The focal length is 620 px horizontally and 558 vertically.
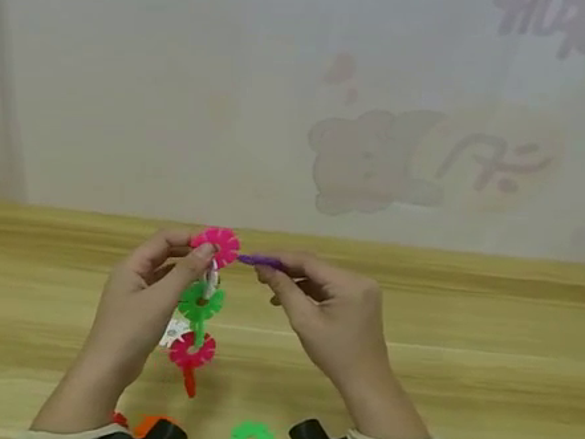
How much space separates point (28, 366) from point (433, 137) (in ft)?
1.72

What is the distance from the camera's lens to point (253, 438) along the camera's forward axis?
0.58 m

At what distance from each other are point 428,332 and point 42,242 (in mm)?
472

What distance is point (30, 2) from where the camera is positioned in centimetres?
60.5

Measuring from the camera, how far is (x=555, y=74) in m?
0.69

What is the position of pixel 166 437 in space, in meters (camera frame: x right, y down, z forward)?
(-0.092, 0.176, 0.446)

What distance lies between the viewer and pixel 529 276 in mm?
832

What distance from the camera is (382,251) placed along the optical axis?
32.05 inches

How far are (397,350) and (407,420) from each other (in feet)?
0.66

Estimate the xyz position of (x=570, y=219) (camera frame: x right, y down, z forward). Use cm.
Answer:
(35.9, 0.1, 83.1)

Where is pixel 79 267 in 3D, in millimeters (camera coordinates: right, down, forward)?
(-253, 63, 719)

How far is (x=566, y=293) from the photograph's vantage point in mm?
821

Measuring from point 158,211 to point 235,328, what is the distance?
0.20 meters

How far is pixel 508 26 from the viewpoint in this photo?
656 mm

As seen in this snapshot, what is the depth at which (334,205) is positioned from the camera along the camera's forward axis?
80.8 cm

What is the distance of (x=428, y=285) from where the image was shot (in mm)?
771
